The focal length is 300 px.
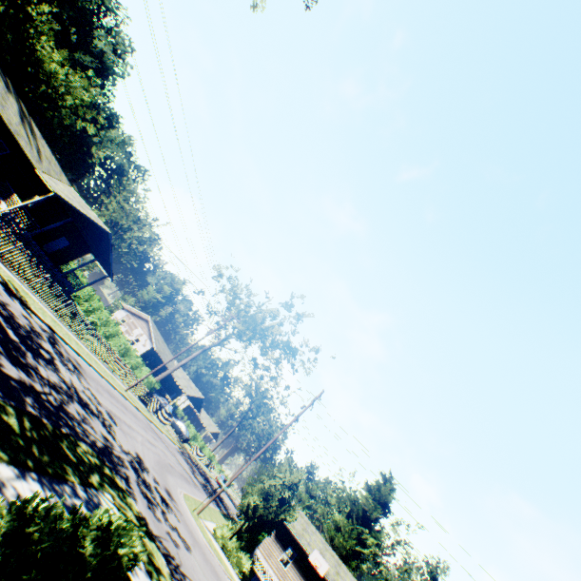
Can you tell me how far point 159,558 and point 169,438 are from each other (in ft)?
91.5

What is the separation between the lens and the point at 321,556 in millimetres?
27821

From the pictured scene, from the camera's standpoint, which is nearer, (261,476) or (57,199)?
(261,476)

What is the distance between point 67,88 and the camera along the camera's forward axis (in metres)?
51.6

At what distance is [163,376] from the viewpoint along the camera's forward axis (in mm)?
35782

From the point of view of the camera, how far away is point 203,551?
15171 mm

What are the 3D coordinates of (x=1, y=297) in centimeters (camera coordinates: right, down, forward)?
(-1178, 29, 1256)

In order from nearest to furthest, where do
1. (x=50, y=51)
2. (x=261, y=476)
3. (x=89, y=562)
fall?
(x=89, y=562) < (x=261, y=476) < (x=50, y=51)

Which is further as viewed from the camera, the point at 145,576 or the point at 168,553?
the point at 168,553

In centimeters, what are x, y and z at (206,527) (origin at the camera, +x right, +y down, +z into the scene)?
(-542, 1535, 1960)

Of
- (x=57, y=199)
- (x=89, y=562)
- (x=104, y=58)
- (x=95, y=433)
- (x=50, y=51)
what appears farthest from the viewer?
(x=104, y=58)

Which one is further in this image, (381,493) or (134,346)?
(134,346)

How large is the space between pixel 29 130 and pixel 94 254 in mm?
11872

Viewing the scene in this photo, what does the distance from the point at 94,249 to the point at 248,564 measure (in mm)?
29568

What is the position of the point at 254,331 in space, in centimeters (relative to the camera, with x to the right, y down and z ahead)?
(-460, 525, 3876)

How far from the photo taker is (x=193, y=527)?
54.9 ft

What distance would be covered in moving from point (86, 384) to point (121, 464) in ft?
17.9

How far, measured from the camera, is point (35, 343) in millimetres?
12591

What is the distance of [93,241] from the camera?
30069 mm

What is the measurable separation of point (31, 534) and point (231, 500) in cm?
7276

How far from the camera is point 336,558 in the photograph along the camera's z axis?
3209 centimetres

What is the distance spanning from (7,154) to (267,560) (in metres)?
43.1

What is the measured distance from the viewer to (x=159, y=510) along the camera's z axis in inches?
513
